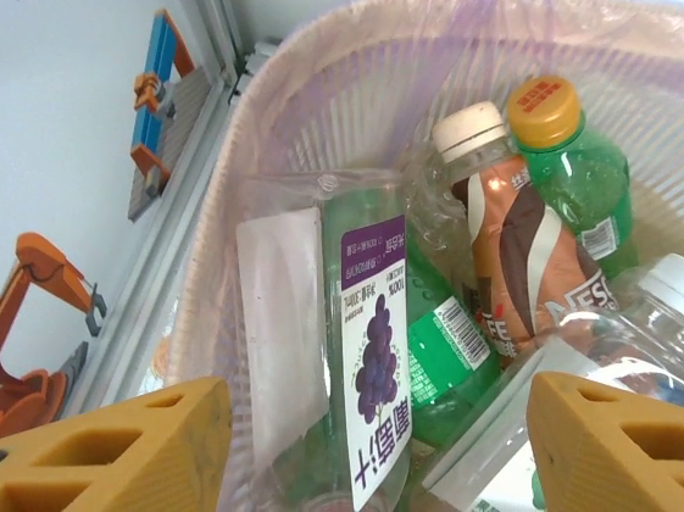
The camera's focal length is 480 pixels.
Query: I need to know whether the orange cap near (x=546, y=115) is less than 0.078 m from the hand's fingertips.
Result: No
Query: I need to know whether the grape-label bottle near (x=376, y=354) is less than 0.2 m from the hand's fingertips.
Result: Yes
